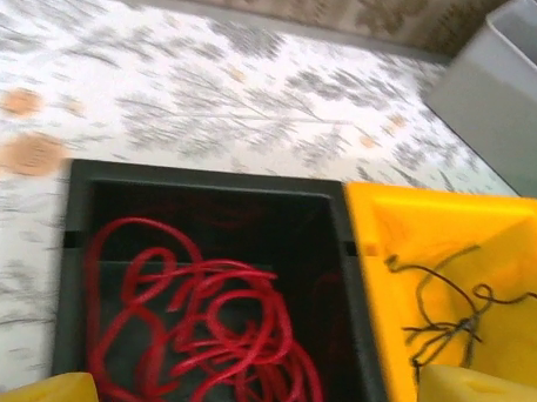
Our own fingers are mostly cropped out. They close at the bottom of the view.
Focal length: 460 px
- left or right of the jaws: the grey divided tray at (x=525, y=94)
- Right.
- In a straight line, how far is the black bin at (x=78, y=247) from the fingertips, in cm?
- 9.3 centimetres.
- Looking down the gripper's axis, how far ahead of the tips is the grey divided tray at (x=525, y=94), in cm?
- 25.7 centimetres.
